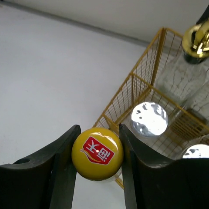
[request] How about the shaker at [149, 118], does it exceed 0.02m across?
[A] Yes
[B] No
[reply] A
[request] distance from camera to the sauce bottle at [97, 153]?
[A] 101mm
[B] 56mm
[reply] A
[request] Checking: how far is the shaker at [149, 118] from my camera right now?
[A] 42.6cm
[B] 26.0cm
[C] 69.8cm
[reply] B
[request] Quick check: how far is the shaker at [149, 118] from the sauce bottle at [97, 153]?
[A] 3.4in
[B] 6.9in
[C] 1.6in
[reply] B
